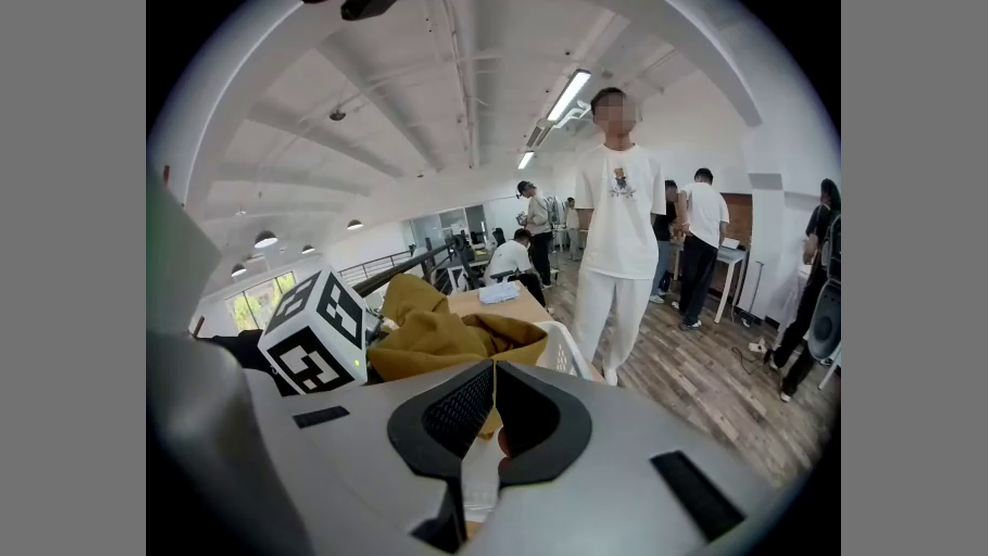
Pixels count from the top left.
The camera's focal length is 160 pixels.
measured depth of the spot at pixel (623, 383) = 3 ft.
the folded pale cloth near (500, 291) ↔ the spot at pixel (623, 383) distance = 4 ft.
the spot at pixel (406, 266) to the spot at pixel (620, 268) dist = 5 ft.
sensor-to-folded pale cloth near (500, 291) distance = 3 ft.
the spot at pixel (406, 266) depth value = 4 ft.
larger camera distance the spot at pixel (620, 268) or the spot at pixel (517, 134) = The spot at pixel (517, 134).
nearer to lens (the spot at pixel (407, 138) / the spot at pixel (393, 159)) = The spot at pixel (407, 138).
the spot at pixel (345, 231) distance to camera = 15 ft.
